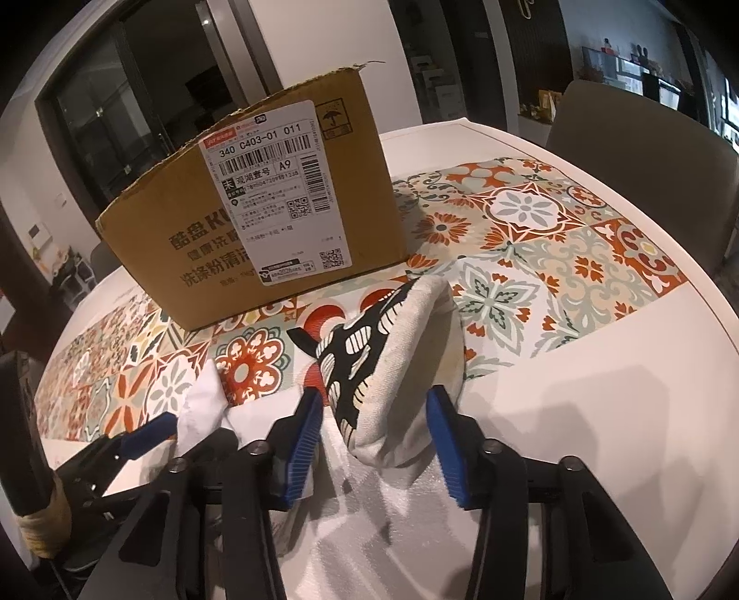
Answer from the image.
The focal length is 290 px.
Checking: how far is point (267, 484) from my camera right now? No need to be exact. Don't use digits.
=> Seven centimetres.
Need depth of point (319, 505) from the camera. No need to be exact. Don't use digits.
=> Twelve centimetres.
Straight-line distance, point (283, 112) to point (186, 377)? No need to be exact. Don't use digits.
=> Twenty-two centimetres.
closer one? point (142, 416) / point (448, 187)
=> Point (142, 416).
Is point (509, 331) at less than 8.9 centimetres from the camera?
=> No.
what depth is point (283, 112) at
No need to be exact. Don't use digits.
=> Twelve centimetres.
Determine whether point (186, 377) is positioned at a distance of less than 40 centimetres from the camera.
=> Yes.
Distance between point (319, 505) and point (448, 187) please
No need to be exact. Don't use digits.
=> Thirty-two centimetres.
